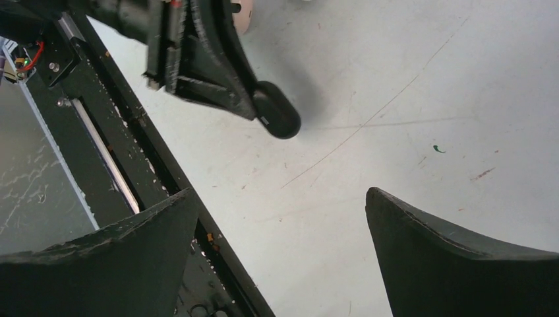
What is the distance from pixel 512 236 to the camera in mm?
264

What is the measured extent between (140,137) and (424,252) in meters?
0.40

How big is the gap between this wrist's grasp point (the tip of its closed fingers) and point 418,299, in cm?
7.9

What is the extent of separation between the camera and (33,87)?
450 millimetres

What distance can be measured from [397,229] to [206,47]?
197 millimetres

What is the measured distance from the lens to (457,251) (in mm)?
70

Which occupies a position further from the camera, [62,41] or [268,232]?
[62,41]

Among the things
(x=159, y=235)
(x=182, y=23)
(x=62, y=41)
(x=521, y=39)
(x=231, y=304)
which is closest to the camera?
(x=159, y=235)

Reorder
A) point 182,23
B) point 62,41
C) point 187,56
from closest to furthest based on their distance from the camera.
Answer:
point 182,23, point 187,56, point 62,41

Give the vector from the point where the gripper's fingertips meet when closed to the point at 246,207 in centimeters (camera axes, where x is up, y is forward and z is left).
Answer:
(-4.1, 19.2, 4.2)

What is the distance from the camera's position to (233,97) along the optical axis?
265 mm

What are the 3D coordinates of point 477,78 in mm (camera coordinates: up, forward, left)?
(79, 279, -194)

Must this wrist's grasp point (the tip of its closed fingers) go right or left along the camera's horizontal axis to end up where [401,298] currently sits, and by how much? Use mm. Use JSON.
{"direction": "right", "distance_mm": 45}

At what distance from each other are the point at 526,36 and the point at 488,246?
0.990ft

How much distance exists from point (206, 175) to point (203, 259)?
0.340ft

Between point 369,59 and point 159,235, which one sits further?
point 369,59

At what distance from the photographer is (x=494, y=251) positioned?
66 millimetres

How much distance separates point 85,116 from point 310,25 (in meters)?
0.35

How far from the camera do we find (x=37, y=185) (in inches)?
17.16

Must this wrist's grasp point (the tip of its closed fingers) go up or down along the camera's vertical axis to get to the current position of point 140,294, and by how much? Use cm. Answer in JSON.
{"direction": "down", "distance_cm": 2.5}

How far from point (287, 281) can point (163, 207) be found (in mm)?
247

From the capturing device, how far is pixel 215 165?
13.98 inches

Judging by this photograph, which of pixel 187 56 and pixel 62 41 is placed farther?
pixel 62 41

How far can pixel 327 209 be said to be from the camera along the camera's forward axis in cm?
31.4

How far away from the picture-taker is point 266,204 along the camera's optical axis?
1.097 feet

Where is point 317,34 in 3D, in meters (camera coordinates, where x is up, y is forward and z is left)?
(0.144, 0.327, -0.041)

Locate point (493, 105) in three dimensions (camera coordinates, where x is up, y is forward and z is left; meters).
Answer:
(0.051, 0.274, -0.206)
